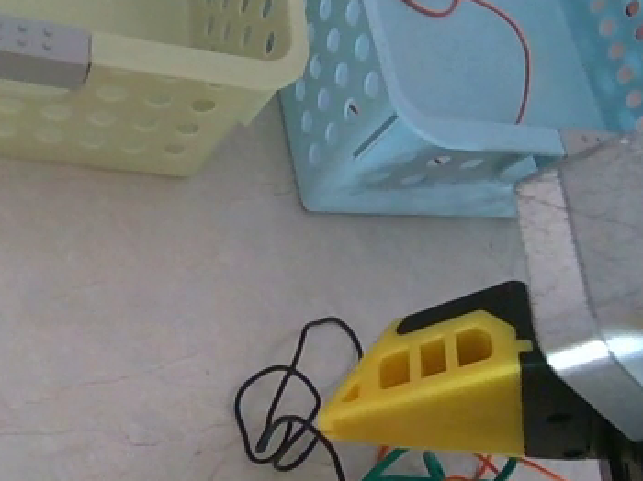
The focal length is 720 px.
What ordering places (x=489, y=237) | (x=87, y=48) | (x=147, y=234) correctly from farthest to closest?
(x=489, y=237) → (x=147, y=234) → (x=87, y=48)

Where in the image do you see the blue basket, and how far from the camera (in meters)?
(434,162), 0.262 meters

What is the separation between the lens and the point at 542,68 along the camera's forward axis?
15.80 inches

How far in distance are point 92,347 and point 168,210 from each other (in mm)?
61

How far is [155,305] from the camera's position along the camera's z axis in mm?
250

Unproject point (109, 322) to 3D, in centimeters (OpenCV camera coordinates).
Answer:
(-7.3, 2.8, 24.0)

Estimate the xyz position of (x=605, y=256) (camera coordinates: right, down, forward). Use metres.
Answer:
(0.044, 0.003, 0.121)

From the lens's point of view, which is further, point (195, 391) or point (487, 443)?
point (195, 391)

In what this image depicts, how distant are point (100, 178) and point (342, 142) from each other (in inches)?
3.52

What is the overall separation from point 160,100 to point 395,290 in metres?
0.132

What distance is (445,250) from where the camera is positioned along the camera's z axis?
0.324 metres

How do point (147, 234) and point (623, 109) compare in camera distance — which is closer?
point (147, 234)

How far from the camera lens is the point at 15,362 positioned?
22.0 cm

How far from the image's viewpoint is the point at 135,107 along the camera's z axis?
0.219 meters

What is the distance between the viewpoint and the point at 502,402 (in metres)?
0.194

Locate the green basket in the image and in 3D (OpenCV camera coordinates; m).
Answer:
[193,72], at (-0.035, -0.046, 0.195)

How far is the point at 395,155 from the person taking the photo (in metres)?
0.252

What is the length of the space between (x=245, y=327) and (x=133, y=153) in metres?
0.075

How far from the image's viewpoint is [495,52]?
389 millimetres
